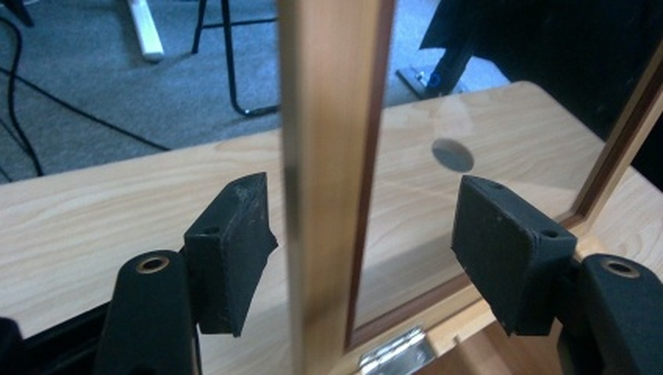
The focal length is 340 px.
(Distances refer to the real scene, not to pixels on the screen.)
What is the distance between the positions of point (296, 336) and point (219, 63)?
1.338 meters

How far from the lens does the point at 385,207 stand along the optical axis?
308 mm

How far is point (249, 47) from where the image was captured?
1.379 m

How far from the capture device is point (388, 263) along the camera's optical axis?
27.4 centimetres

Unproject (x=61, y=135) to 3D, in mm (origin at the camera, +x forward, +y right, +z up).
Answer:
(959, -769, 150)

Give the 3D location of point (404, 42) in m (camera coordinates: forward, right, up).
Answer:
(1.624, 0.348, 0.696)

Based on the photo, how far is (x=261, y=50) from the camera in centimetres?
138.4

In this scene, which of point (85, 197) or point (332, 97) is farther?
point (85, 197)

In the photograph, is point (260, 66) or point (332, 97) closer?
point (332, 97)

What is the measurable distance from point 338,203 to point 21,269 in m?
0.236

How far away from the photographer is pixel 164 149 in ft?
3.298

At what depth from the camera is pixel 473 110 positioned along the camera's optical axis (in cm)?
43.2

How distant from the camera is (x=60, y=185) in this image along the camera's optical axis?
251mm

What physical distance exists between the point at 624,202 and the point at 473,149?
0.622ft

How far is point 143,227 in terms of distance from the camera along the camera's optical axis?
9.72 inches

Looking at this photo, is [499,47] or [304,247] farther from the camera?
[499,47]

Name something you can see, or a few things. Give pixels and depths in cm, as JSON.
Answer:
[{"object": "lid", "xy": [329, 157], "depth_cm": 8.5}, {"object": "small metal hinge", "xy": [391, 360], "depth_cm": 15.9}]

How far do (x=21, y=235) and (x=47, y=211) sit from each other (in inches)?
0.81
